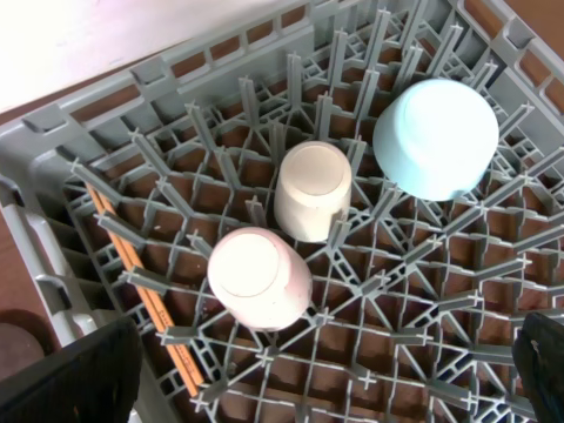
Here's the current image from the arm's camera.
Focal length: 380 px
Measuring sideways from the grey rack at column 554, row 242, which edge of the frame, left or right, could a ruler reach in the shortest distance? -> Right
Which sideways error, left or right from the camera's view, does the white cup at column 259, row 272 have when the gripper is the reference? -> Left
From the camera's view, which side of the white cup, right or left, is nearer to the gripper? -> Right
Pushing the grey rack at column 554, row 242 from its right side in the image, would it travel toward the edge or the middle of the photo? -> The middle
